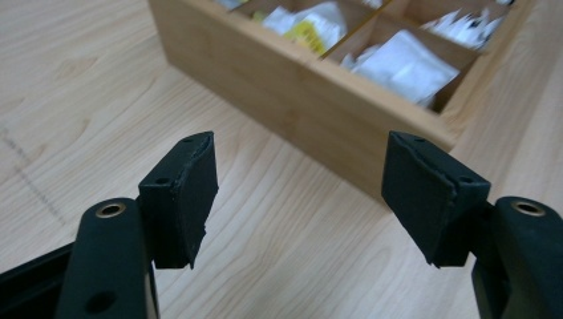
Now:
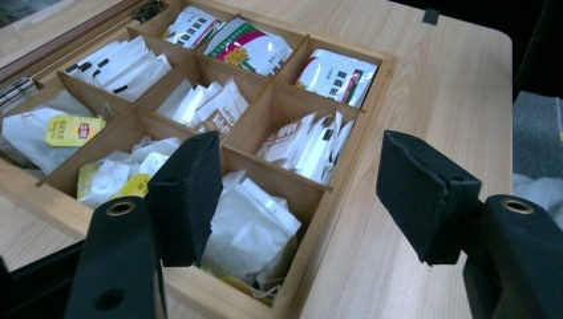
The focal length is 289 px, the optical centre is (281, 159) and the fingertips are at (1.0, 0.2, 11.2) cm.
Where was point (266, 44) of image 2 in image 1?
out of view
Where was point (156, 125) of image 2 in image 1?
out of view
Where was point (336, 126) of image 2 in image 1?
[483, 20]
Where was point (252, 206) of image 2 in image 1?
[415, 50]
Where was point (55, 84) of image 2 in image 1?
out of view
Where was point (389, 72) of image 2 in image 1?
out of view
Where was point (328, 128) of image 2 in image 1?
[474, 20]
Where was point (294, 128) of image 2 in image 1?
[433, 24]
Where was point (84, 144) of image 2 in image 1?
out of view
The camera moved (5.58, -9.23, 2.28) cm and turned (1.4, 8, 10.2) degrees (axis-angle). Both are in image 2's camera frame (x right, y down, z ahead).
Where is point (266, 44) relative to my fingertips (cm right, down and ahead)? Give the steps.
Match in image 1: out of view, so can't triangulate
Depth by eye ≈ 25.4 cm
Right of the camera = (x - centre x) · depth / focal length = (266 - 281) · 25.4 / 289 = -1.3 cm
Down from the camera = (y - centre y) · depth / focal length = (44 - 159) · 25.4 / 289 = -10.1 cm
From the fingertips = (right, down, depth) - fingertips = (-1.3, -10.1, 25.4) - (1.0, 0.2, 11.2) = (-2.3, -10.3, 14.2) cm
Between the fingers? no
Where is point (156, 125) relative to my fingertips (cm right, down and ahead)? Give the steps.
Match in image 1: out of view, so can't triangulate
Depth by eye ≈ 19.4 cm
Right of the camera = (x - centre x) · depth / focal length = (156 - 281) · 19.4 / 289 = -8.4 cm
Down from the camera = (y - centre y) · depth / focal length = (125 - 159) · 19.4 / 289 = -2.3 cm
From the fingertips = (right, down, depth) - fingertips = (-8.4, -2.3, 19.4) - (1.0, 0.2, 11.2) = (-9.4, -2.5, 8.2) cm
Between the fingers? no
